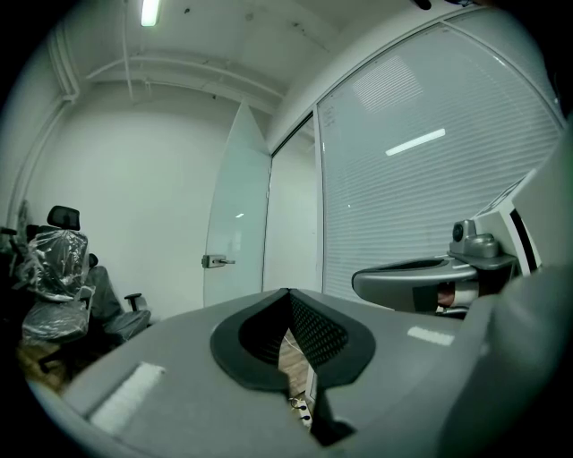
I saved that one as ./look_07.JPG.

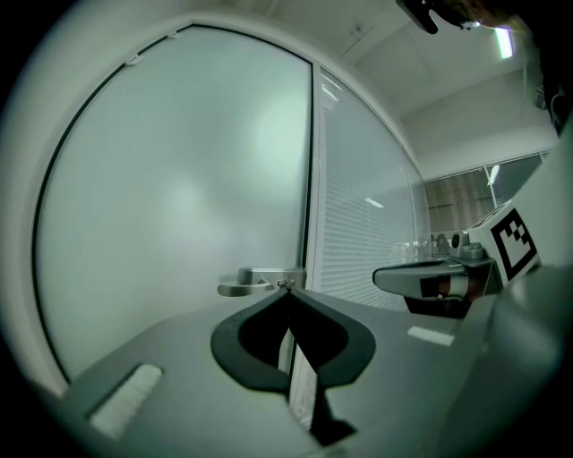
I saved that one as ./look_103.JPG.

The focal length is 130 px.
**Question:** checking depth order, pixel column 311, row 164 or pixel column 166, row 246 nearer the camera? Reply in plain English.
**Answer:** Pixel column 166, row 246 sits closer.

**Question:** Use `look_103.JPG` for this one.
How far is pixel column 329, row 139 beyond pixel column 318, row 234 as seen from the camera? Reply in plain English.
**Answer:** By about 10.3 cm.

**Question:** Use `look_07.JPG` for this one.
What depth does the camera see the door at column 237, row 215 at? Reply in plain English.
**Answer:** Its depth is about 92.3 cm.

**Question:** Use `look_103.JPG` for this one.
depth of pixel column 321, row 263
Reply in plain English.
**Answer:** It's 38.5 cm away.

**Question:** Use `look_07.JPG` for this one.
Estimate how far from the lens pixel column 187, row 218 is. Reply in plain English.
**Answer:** 128.6 cm, roughly.

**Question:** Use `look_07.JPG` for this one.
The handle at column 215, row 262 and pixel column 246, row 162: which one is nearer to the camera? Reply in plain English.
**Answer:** The handle at column 215, row 262, by the look of it.

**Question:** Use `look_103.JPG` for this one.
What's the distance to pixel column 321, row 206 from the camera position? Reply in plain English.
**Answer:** Somewhere near 40.8 cm.

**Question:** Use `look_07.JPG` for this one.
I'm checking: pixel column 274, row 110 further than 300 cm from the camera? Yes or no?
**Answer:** No.

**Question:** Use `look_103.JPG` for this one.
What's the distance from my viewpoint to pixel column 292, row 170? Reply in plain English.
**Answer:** I'd estimate 40.0 cm.

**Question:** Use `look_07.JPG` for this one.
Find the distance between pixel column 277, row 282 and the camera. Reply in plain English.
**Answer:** I'd estimate 117.8 cm.

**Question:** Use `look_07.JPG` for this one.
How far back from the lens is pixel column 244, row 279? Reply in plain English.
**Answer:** It's 103.2 cm away.

